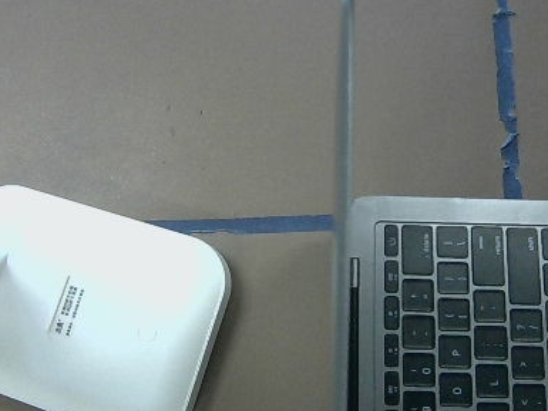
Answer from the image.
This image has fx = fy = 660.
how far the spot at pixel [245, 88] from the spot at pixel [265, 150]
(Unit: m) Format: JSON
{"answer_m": 0.043}

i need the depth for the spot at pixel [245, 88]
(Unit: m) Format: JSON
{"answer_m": 0.424}

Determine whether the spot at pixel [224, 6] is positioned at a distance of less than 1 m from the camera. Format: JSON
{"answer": true}

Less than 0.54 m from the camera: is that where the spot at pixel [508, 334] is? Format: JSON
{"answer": true}

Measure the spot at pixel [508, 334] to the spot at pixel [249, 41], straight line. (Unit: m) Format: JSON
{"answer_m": 0.239}

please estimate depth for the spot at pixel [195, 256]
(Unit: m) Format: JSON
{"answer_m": 0.386}

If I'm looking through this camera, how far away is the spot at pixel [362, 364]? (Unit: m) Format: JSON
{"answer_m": 0.357}

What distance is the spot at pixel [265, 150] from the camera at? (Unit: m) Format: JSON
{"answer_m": 0.411}

